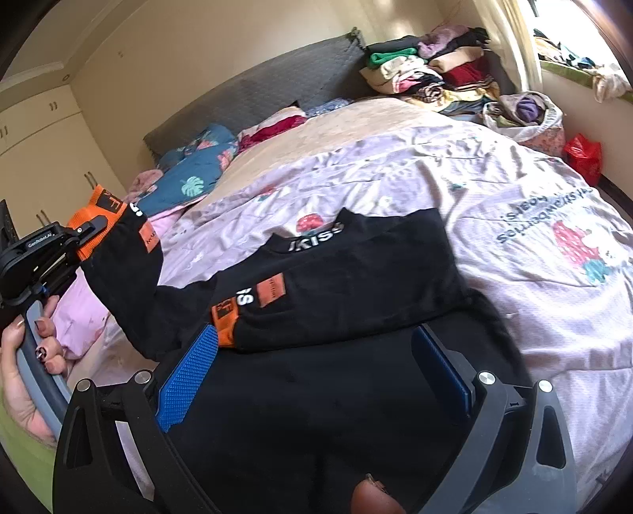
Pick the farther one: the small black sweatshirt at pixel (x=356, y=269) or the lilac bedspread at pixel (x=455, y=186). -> The lilac bedspread
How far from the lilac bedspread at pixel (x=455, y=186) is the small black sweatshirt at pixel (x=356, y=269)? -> 24.6 cm
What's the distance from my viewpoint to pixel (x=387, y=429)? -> 15.8 cm
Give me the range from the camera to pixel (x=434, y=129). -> 56.4 cm
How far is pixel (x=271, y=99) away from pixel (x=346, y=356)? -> 203.2 cm
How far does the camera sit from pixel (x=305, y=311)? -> 28.7 cm
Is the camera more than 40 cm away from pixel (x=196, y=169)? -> Yes
